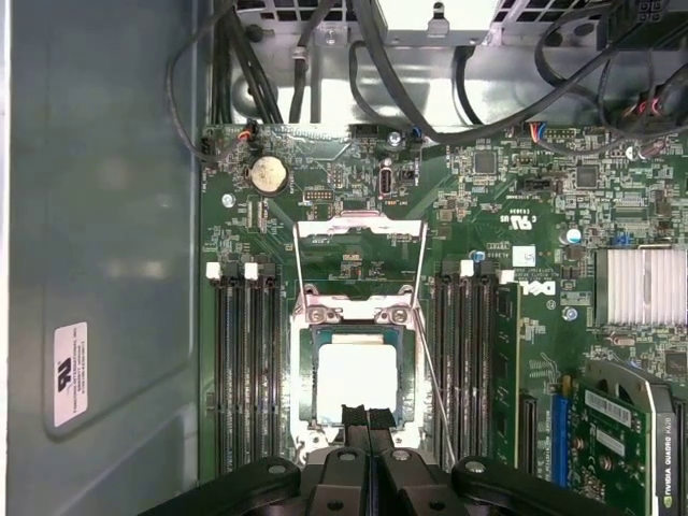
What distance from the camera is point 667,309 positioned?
234mm

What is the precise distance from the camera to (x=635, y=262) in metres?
0.233

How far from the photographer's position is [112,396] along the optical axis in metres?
0.160

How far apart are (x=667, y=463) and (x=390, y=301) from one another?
0.139 m

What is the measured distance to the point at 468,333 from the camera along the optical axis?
241mm

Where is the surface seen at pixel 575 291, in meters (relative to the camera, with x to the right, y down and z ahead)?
(0.133, 0.016, 0.242)

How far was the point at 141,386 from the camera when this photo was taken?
182 mm

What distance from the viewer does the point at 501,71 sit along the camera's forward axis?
25.6 centimetres

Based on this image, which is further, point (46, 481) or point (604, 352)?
point (604, 352)

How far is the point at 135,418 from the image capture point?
7.03 inches

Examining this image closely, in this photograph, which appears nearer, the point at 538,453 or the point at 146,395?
the point at 146,395

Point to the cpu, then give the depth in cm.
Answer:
(357, 375), 23.6 cm

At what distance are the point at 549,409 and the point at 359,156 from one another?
0.182 meters

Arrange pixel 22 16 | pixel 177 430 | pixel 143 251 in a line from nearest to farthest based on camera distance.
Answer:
pixel 22 16, pixel 143 251, pixel 177 430

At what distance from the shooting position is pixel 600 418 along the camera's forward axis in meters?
0.201

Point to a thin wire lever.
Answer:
[440, 399]

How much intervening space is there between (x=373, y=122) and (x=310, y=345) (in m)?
0.138

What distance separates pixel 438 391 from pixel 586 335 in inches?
3.59

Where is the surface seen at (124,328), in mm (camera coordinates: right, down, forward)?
(-87, 26, 168)
